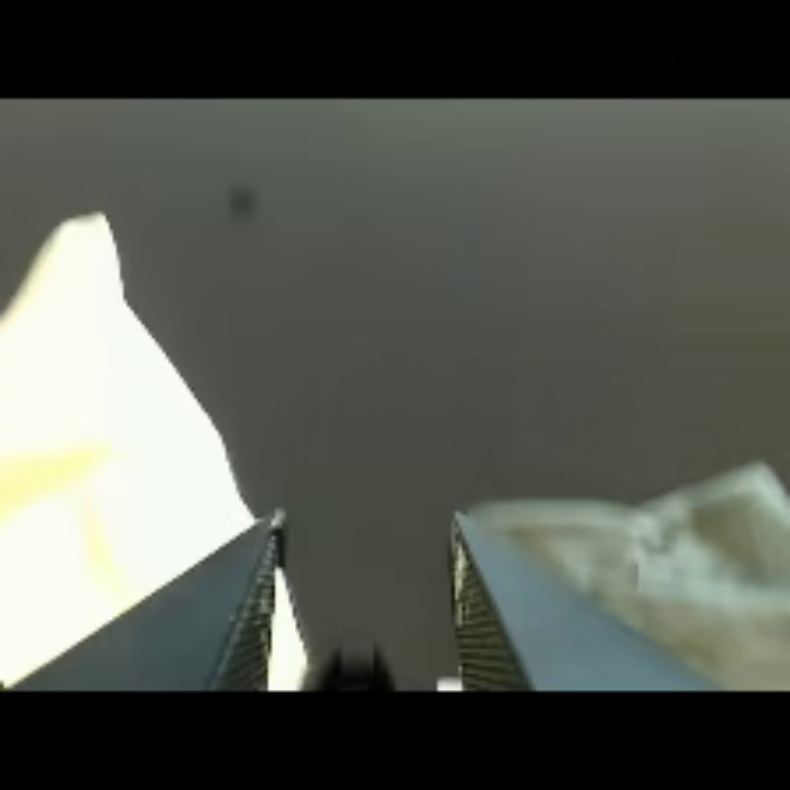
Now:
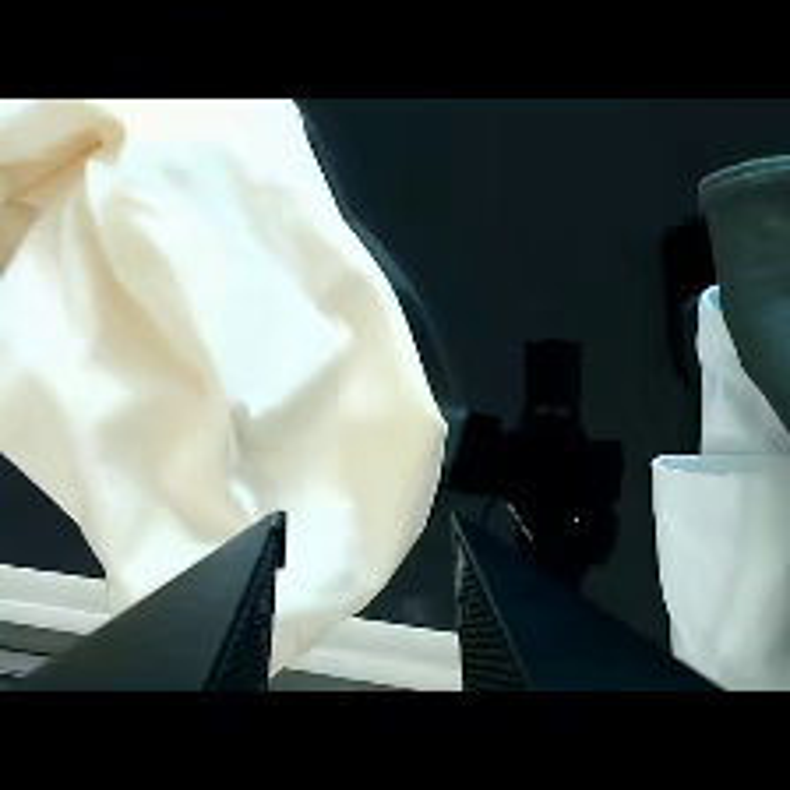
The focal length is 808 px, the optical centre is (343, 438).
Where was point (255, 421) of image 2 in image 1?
hidden
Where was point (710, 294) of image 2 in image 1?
hidden
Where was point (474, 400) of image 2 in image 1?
[322, 633]
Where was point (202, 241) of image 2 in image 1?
[160, 507]
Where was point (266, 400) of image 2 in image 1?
hidden
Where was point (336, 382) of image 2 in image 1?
hidden
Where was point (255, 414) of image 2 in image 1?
hidden
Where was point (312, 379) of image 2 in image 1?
hidden
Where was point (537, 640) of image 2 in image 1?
on the gripper
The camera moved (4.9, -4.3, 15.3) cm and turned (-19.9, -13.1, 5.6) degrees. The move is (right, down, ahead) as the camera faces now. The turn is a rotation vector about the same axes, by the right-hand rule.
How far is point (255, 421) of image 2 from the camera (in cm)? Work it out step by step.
Same point in image 1: hidden, so can't triangulate
Estimated depth ≈ 29.4 cm
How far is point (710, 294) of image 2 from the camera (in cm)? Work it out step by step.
Same point in image 1: hidden, so can't triangulate
Estimated depth ≈ 30.1 cm
